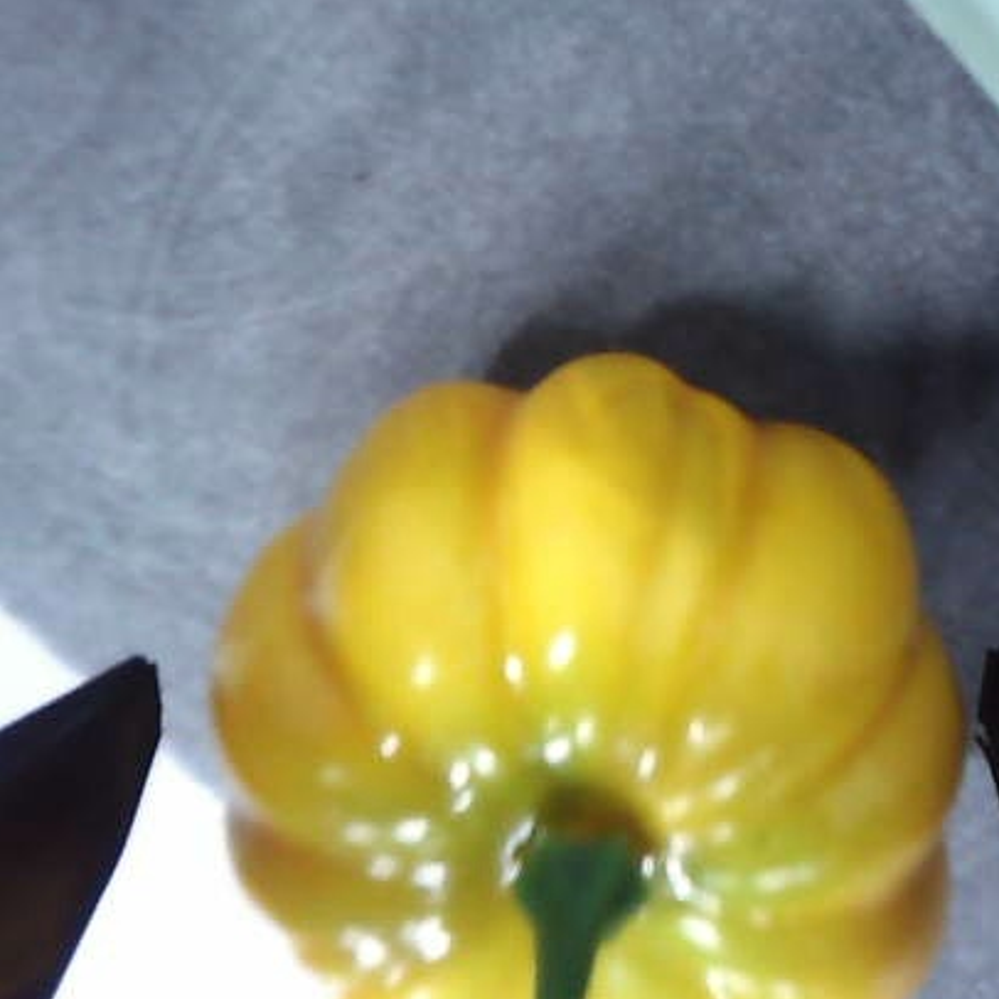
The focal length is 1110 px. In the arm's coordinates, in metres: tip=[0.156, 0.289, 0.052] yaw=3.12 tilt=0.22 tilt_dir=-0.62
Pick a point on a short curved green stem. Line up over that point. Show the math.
Short curved green stem: pixel (579, 884)
Going straight down, the gripper lands at: (577, 691)
Offset right in the image: about 0.005 m
Offset up in the image: about -0.005 m
Image right, in the arm's axes = (cos(yaw), sin(yaw)) = (cos(3.12), sin(3.12)) = (-1.000, 0.022)
Image up, in the arm's axes = (-sin(yaw), cos(yaw)) = (-0.022, -1.000)
Move = offset right * image right + offset up * image up = 0.005 * (-1.000, 0.022) + (-0.005) * (-0.022, -1.000) = (-0.005, 0.005) m
Target = tip + move = (0.156, 0.289) + (-0.005, 0.005) = (0.151, 0.294) m
Distance to move = sqrt((-0.005)^2 + 0.005^2) = 0.007 m
Already lined up (within 0.02 m)? 0.007 < 0.02, so yes
